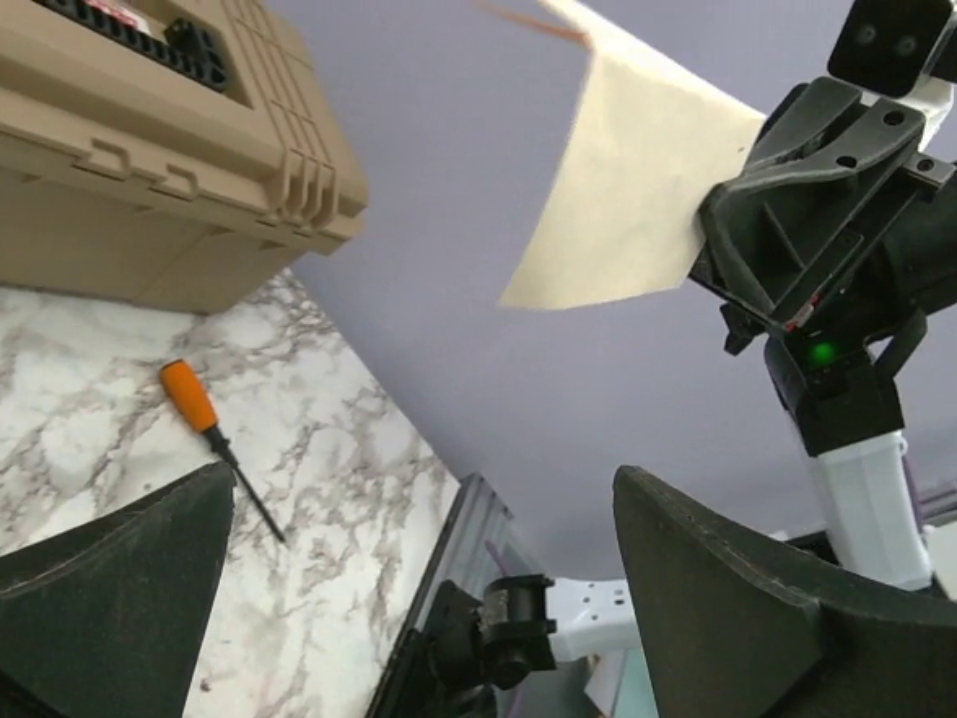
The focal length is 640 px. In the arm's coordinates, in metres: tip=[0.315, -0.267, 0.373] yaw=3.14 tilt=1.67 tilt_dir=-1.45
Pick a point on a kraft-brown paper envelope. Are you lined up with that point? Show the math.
Kraft-brown paper envelope: at (658, 137)
Going straight down, the gripper lands: left of the image
Gap right in the image ≈ 0.012 m
Gap up in the image ≈ 0.097 m
Image right, in the arm's axes = (cos(yaw), sin(yaw)) = (cos(3.14), sin(3.14)) = (-1.000, 0.002)
Image up, in the arm's axes = (-sin(yaw), cos(yaw)) = (-0.002, -1.000)
Move = gap right · image right + gap up · image up = 0.012 · (-1.000, 0.002) + 0.097 · (-0.002, -1.000) = (-0.012, -0.097) m
New position = tip + move = (0.315, -0.267) + (-0.012, -0.097) = (0.303, -0.364) m
Distance to move = √((-0.012)² + (-0.097)²) = 0.098 m
Lined up (within 0.02 m)? 0.098 ≥ 0.02, so no
